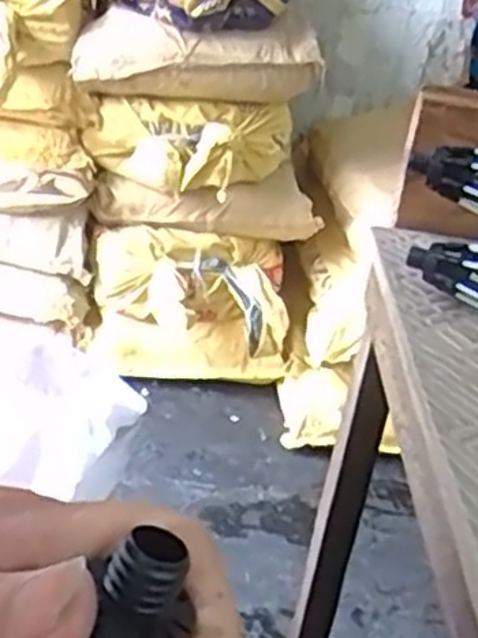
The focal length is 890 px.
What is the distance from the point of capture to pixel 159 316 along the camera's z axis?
5.755ft

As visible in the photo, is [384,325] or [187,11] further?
[187,11]

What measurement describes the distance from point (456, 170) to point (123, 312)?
1.378m

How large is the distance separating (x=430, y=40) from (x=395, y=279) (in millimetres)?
1880

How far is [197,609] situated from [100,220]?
1651mm

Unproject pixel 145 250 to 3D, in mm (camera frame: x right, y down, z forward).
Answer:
(-185, -136, 1754)

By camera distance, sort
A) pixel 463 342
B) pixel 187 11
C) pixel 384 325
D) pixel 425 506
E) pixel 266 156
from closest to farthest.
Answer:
pixel 425 506
pixel 463 342
pixel 384 325
pixel 187 11
pixel 266 156

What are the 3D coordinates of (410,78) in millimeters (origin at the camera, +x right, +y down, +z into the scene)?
(446, -625, 2271)

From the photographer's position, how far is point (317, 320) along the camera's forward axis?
1829 mm

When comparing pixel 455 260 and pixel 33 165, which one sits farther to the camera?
pixel 33 165

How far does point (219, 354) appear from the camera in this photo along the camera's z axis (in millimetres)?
1904

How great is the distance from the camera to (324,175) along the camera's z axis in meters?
2.038

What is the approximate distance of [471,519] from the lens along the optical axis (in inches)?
14.08

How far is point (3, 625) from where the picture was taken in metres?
0.158

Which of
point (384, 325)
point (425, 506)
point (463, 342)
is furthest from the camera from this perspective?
point (384, 325)

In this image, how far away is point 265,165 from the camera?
5.815 feet

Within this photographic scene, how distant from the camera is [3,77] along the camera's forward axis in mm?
1492

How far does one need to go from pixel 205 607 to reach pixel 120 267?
164.0 cm

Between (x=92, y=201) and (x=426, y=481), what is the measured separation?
1420 millimetres

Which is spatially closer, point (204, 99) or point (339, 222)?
point (204, 99)

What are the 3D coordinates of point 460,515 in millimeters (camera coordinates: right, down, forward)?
(89, 79, 364)

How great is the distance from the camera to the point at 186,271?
1793 mm

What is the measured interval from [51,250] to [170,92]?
388mm
